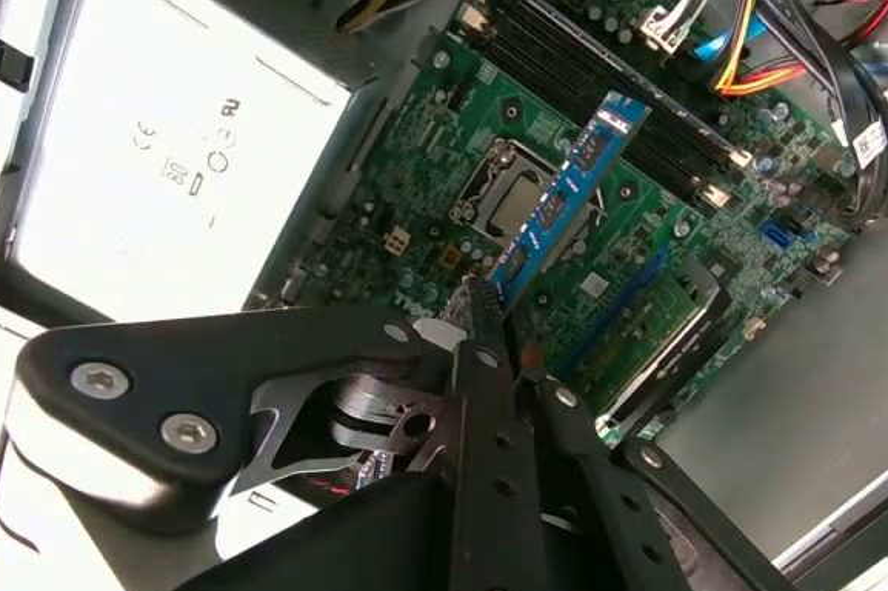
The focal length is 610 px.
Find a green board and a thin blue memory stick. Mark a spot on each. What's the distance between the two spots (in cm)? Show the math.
Green board: pixel (402, 245), depth ~ 34.2 cm
Thin blue memory stick: pixel (620, 114), depth ~ 14.5 cm
Offset across the image ~ 6.6 cm
Depth offset = 34.2 - 14.5 = 19.7 cm
Straight-line distance = sqrt(offset across the image**2 + depth offset**2) = sqrt(6.6**2 + 19.7**2) = 20.8 cm
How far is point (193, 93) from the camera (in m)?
0.18
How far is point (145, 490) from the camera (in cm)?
7.0
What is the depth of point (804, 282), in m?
0.34
